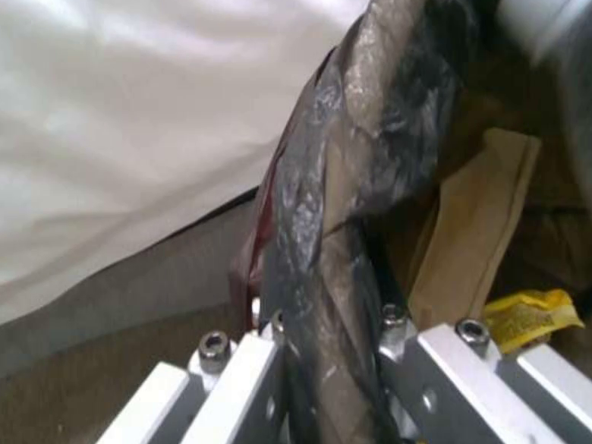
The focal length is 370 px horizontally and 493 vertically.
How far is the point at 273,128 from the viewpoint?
0.983 feet

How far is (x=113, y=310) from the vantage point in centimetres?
49.2

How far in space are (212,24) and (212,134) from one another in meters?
0.063

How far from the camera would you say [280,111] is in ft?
0.959

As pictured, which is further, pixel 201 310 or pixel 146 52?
pixel 201 310

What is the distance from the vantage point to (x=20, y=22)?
19.5cm

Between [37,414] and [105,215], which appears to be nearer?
[105,215]

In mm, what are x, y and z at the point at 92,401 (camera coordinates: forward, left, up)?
(476, 269, -178)

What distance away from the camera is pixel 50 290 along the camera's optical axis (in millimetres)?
318

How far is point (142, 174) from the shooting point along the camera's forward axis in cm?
27.7

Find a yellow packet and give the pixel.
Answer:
[530,316]

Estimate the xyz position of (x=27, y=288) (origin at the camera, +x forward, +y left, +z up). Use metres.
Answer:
(0.302, 0.228, -0.043)

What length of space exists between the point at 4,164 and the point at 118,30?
100 millimetres

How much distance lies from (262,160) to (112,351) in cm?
34.1

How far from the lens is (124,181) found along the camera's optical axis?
0.898 ft

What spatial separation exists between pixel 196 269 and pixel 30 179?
10.71 inches

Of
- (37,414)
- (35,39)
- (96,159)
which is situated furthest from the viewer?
(37,414)

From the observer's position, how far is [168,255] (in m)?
0.475

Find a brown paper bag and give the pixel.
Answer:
(471, 222)
